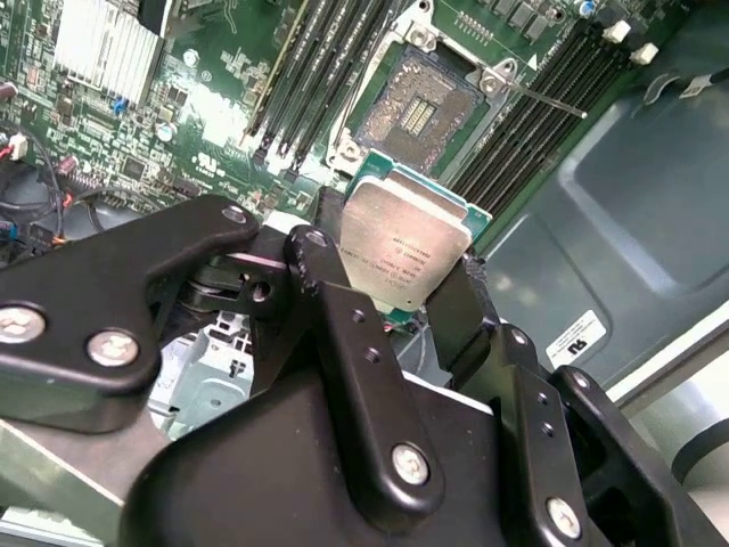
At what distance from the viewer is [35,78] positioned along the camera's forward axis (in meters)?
0.241

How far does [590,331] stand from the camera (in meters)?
0.202

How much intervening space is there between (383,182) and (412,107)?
134 mm

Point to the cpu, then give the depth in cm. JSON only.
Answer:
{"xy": [406, 244], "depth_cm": 14.6}

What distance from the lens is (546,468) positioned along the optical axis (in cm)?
7.6

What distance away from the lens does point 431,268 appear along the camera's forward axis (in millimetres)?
152

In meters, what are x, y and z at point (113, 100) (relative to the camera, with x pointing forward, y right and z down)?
(0.249, -0.139, -0.095)

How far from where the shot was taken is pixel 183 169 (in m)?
0.273

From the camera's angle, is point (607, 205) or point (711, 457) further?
point (711, 457)

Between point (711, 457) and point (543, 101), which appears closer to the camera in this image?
point (543, 101)

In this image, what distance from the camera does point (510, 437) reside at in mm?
84

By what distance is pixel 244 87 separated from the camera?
24.6 cm

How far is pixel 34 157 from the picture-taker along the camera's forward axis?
268 millimetres

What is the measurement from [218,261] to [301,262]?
18 millimetres

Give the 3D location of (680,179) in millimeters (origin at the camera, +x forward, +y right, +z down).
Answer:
(198, 141, -41)

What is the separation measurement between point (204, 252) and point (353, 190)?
58 mm

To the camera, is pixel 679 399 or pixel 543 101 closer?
pixel 543 101

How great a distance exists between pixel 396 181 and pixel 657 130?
167mm
